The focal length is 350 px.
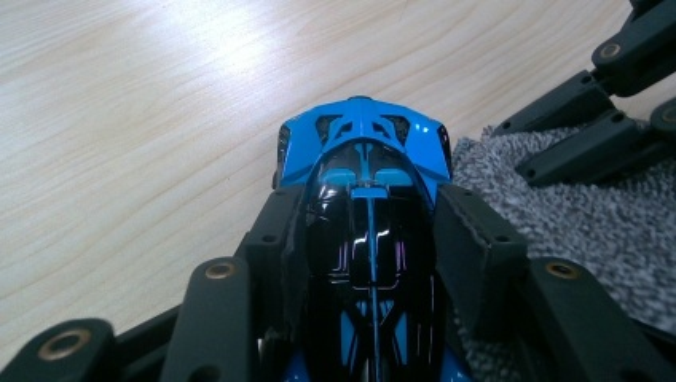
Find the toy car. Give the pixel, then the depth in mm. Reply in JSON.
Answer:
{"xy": [362, 159], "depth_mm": 116}

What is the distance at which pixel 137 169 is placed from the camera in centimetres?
15.6

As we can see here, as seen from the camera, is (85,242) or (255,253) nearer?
(255,253)

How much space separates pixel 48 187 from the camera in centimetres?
15.0

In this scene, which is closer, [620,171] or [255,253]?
[255,253]

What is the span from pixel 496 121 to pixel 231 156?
0.426 feet

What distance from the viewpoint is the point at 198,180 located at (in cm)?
15.3

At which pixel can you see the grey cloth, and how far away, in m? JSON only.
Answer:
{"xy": [576, 223], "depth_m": 0.098}

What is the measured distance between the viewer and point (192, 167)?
0.513ft

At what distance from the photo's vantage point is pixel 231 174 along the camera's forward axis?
0.155m

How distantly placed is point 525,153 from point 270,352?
102 millimetres

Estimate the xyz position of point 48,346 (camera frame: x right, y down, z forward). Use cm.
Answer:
(-4.4, 2.3, 5.2)

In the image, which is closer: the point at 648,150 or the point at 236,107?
the point at 648,150

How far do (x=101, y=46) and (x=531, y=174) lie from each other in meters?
0.230

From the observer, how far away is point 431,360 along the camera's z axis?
8.0 cm

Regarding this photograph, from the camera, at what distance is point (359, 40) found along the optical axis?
7.95 inches

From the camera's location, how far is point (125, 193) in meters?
0.149

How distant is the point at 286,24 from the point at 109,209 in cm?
14.2

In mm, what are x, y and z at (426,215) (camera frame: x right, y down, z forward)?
(25, 7, 98)
